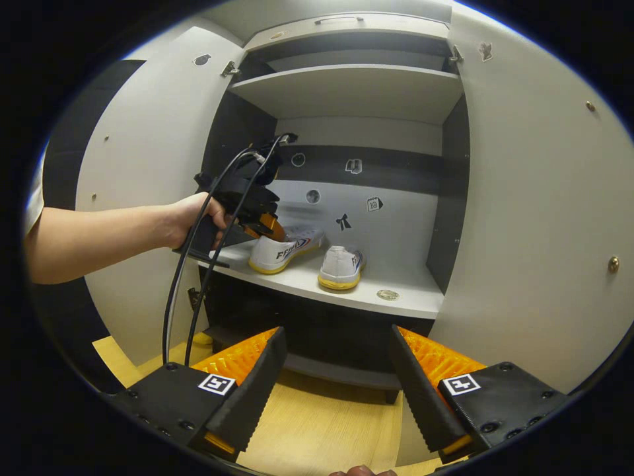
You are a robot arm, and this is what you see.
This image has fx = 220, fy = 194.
From the camera, how far is the spot at pixel <368, 151>?
[A] 77 centimeters
[B] 119 centimeters
[C] 50 centimeters
[C] 50 centimeters
What's the straight distance from the spot at pixel <514, 289> over to the spot at pixel <197, 268>?
[A] 50 centimeters
[B] 102 centimeters
[A] 50 centimeters
Determine whether the spot at pixel <301, 371> is positioned at a distance of less than 50 centimeters from the camera.
[A] No
[B] Yes
[B] Yes
Tell me how far into the scene the spot at pixel <384, 396> sits, measured from the camera.
[A] 52 centimeters
[B] 34 centimeters
[C] 22 centimeters
[B] 34 centimeters
Does the gap between the lens and the spot at pixel <247, 356> exceed 5 centimeters?
[A] No
[B] Yes
[B] Yes
From the camera's point of view, which is nearer: the spot at pixel <331, 356> or the spot at pixel <514, 289>?
[A] the spot at pixel <514, 289>
[B] the spot at pixel <331, 356>
[A] the spot at pixel <514, 289>
